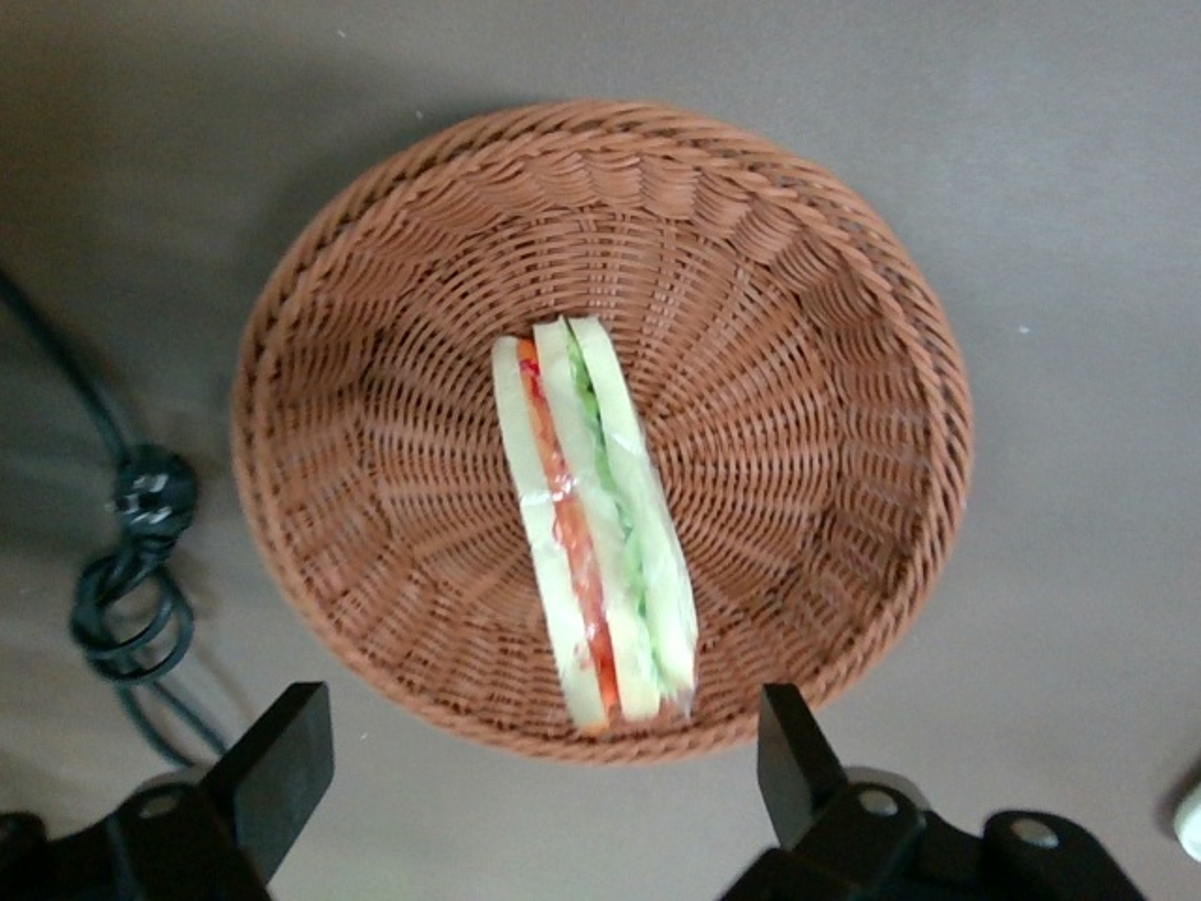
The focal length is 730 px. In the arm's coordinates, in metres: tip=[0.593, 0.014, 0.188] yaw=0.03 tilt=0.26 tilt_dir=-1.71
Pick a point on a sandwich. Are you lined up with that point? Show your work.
Sandwich: at (610, 571)
Going straight down, the gripper lands at: (583, 482)
Gap right in the picture ≈ 0.010 m
Gap up in the picture ≈ -0.024 m
Picture right, in the arm's axes = (cos(yaw), sin(yaw)) = (cos(0.03), sin(0.03)) = (1.000, 0.030)
Picture up, in the arm's axes = (-sin(yaw), cos(yaw)) = (-0.030, 1.000)
Move = gap right × picture right + gap up × picture up = 0.010 × (1.000, 0.030) + (-0.024) × (-0.030, 1.000) = (0.011, -0.024) m
Target = tip + move = (0.593, 0.014) + (0.011, -0.024) = (0.604, -0.010) m
Length of the move = √(0.011² + (-0.024)²) = 0.026 m
Lined up (within 0.02 m)? 0.026 ≥ 0.02, so no
